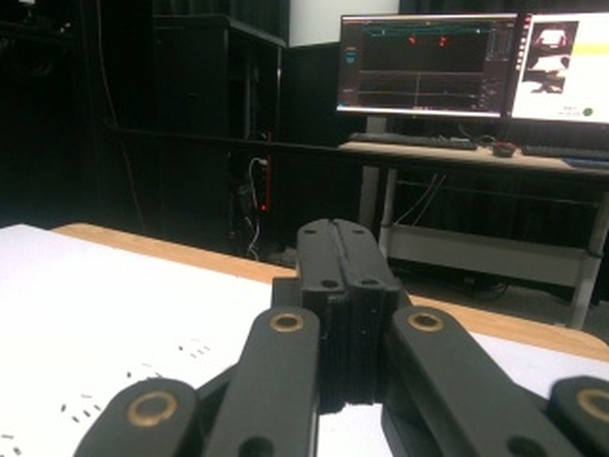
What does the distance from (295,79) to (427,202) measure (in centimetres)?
94.6

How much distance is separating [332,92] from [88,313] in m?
1.930

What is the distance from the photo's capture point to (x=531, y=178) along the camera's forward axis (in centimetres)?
108.9

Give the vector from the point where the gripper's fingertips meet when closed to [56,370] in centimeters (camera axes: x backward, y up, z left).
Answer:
(-20.4, -10.6, 20.0)

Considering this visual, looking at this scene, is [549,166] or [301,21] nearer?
[549,166]

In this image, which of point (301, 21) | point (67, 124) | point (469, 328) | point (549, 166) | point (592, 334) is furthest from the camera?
point (301, 21)

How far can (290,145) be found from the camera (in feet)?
4.199

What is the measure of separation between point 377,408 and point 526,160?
1.133 meters

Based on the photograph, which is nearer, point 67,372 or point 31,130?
point 67,372

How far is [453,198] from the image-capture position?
2106mm

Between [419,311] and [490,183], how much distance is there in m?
2.151

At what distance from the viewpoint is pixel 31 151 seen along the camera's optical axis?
1282mm

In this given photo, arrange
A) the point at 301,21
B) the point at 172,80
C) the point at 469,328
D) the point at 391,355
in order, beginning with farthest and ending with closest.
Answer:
the point at 301,21, the point at 172,80, the point at 469,328, the point at 391,355

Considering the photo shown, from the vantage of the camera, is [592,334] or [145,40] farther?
[592,334]

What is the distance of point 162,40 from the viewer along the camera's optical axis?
1.659 m

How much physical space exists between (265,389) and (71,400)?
0.247 meters

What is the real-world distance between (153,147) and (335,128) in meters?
0.933

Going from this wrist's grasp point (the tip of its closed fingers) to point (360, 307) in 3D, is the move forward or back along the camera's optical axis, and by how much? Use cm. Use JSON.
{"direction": "back", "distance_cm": 3.6}

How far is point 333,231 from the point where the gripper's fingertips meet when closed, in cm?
0.8

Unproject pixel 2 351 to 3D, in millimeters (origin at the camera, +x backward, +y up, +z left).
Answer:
(-334, -103, 254)

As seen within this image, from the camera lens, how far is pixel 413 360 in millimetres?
62

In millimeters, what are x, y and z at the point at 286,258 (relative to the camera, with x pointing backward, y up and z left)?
(-2479, -176, 111)

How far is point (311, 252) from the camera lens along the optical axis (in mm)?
94

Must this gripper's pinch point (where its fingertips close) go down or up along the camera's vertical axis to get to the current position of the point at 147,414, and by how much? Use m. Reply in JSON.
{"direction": "down", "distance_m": 0.018}

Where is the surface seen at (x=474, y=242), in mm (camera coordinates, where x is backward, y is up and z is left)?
(-1788, -60, -720)

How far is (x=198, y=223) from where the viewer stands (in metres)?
1.812

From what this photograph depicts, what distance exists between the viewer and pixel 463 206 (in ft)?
6.887
